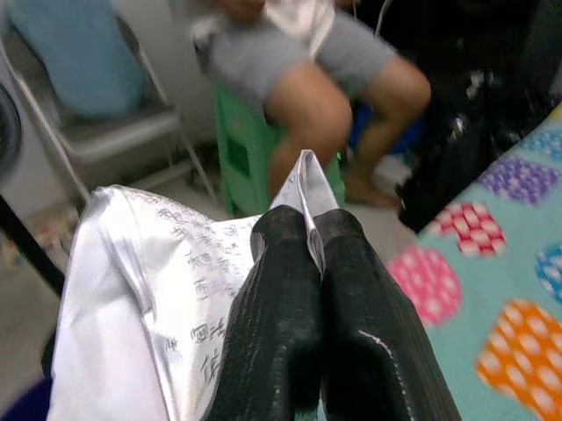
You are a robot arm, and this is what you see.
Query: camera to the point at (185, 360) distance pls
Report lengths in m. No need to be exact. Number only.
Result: 0.09
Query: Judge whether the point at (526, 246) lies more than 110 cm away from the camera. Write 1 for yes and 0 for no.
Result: 0
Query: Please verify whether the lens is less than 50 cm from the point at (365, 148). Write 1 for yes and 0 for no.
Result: 0
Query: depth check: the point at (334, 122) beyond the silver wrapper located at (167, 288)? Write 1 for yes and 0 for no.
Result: 1
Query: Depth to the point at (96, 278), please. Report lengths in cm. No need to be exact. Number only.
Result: 11
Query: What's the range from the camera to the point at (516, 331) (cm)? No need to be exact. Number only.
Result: 39
